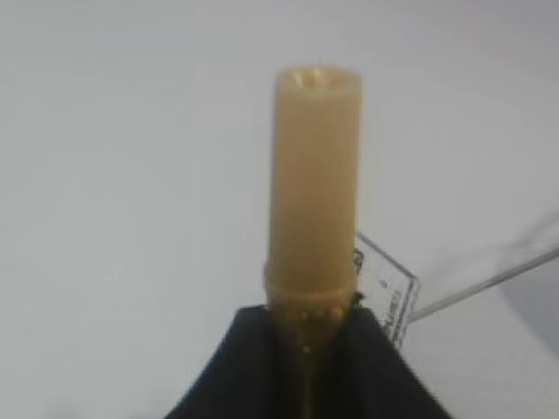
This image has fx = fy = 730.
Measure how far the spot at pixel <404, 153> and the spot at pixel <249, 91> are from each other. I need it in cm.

12.2 centimeters

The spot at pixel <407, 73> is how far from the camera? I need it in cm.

53.3 centimeters

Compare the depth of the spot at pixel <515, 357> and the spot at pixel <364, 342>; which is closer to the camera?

the spot at pixel <364, 342>

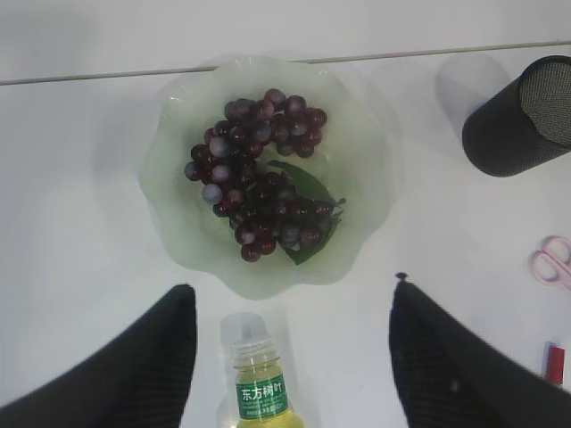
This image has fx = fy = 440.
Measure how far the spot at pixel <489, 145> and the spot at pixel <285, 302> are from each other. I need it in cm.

24.5 centimeters

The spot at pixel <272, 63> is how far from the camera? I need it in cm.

40.6 centimeters

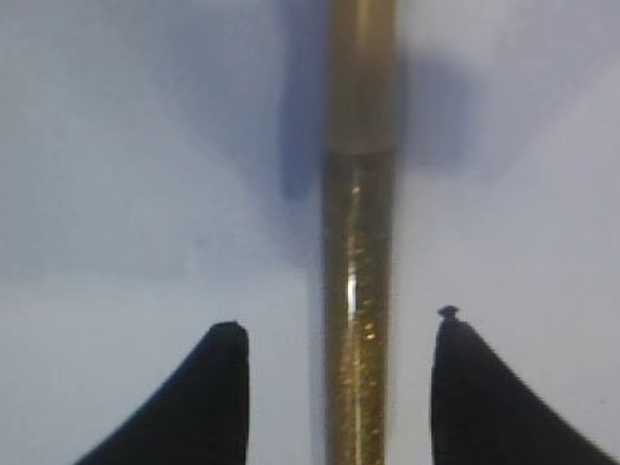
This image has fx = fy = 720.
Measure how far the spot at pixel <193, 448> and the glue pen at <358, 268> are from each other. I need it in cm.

6.4 centimeters

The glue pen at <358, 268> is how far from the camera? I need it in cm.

14.1 centimeters

